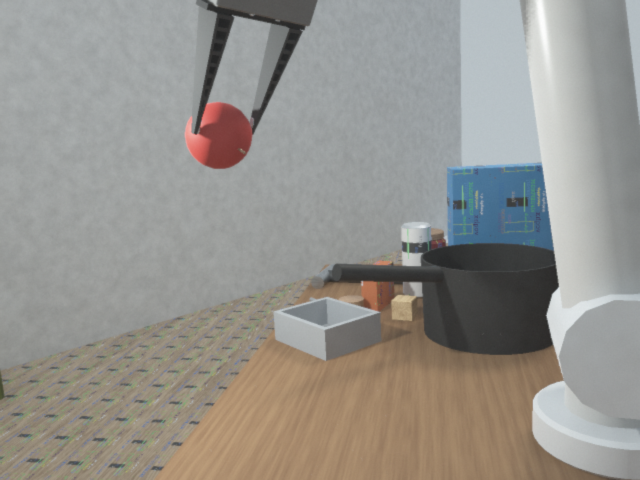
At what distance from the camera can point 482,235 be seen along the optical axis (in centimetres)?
100.3

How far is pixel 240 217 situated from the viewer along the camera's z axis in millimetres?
3942

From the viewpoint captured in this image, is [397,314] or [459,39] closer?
[397,314]

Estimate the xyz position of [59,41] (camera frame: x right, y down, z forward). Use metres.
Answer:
(-1.324, -1.009, 2.990)

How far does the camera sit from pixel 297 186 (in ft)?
14.121

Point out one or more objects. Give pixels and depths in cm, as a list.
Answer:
- cube (404, 308): 94.5 cm
- tray (329, 337): 79.9 cm

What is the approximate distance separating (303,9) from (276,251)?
3651mm

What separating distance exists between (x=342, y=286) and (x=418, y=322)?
0.886 ft

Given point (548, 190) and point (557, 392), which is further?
point (557, 392)

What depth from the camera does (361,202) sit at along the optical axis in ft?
15.928

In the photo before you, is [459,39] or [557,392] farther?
[459,39]

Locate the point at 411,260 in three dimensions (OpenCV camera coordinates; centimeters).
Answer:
(16.4, 3.7, 105.5)

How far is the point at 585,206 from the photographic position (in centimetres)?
49.7

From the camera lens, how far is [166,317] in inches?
141.31

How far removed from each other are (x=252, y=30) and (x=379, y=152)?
5.191ft

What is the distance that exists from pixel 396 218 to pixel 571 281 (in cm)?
473.4

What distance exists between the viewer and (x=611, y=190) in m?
0.487

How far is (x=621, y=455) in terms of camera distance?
496mm
